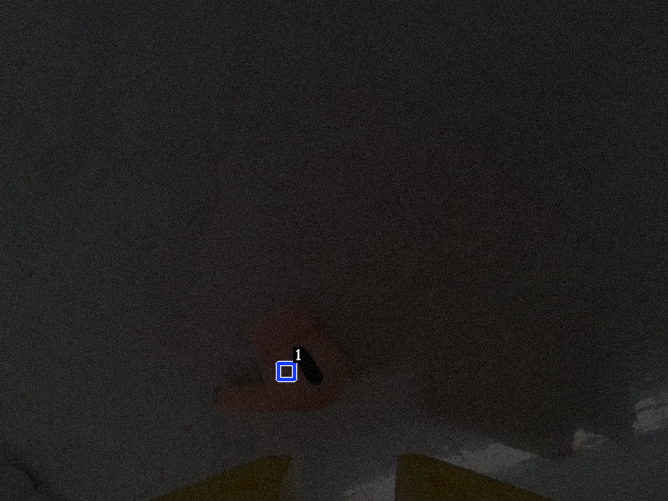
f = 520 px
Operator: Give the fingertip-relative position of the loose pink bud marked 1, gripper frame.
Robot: Left: 0.011 meters, then up: 0.014 meters, then forward: 0.014 meters
